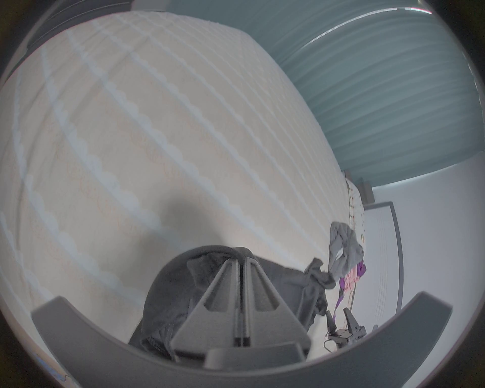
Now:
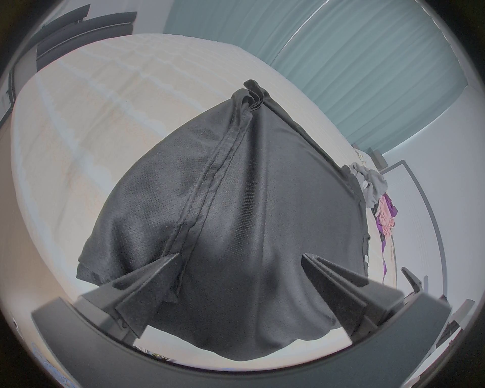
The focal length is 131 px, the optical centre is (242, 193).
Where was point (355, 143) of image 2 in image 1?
[348, 170]
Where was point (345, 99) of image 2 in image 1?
[352, 125]
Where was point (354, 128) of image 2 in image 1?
[351, 156]
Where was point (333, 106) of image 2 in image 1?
[336, 128]
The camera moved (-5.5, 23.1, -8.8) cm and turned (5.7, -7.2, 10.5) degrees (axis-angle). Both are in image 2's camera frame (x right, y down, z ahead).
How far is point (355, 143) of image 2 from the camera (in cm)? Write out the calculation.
Match in image 1: (348, 170)
Lens distortion: too large to triangulate
Depth by eye ≈ 126.2 cm
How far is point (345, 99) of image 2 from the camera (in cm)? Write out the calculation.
Match in image 1: (352, 125)
Lens distortion: too large to triangulate
Depth by eye ≈ 95.7 cm
